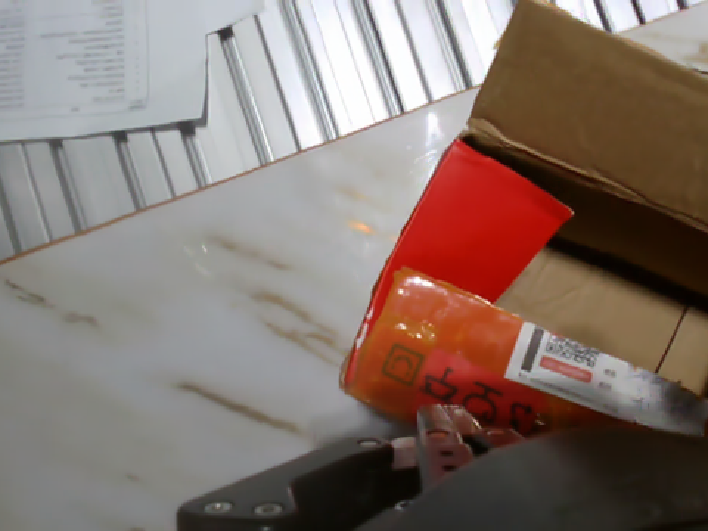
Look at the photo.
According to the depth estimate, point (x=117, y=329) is 44 cm from the camera.
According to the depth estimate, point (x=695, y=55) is 41 cm from the camera.
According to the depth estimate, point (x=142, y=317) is 43 cm from the camera.
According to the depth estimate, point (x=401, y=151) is 43 cm from the camera.
